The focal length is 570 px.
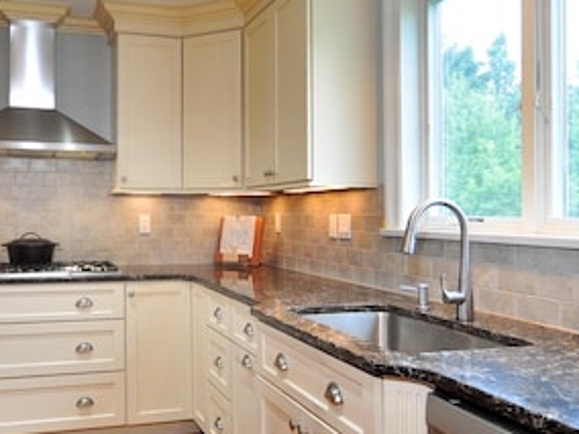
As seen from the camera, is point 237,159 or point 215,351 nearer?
point 215,351

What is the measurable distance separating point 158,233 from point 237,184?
0.67 m

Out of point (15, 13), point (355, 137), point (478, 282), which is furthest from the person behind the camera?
point (15, 13)

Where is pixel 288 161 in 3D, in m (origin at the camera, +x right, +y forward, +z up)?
(-0.02, 2.68, 0.26)

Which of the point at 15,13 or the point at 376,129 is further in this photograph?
the point at 15,13

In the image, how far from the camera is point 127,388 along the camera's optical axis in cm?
290

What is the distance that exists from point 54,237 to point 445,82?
2312 mm

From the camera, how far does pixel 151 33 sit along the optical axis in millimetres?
3205

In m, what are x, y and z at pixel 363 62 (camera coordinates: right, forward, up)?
(0.31, 2.57, 0.68)

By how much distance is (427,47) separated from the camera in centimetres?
245

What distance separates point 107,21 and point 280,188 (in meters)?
1.49

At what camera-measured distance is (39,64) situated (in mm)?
3138

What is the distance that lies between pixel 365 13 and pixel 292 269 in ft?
4.57

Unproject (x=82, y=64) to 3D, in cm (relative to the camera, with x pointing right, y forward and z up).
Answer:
(-129, 337, 95)

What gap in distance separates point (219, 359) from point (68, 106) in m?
1.83

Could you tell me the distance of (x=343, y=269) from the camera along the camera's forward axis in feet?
9.06

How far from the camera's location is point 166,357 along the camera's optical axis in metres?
2.99

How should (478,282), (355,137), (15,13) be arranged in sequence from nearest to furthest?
(478,282) < (355,137) < (15,13)

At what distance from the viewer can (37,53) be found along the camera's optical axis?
10.3 ft

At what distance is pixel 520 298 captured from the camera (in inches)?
74.2

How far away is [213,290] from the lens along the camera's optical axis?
267 cm

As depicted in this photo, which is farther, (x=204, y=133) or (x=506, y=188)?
(x=204, y=133)

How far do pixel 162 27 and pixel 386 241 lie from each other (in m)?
1.81
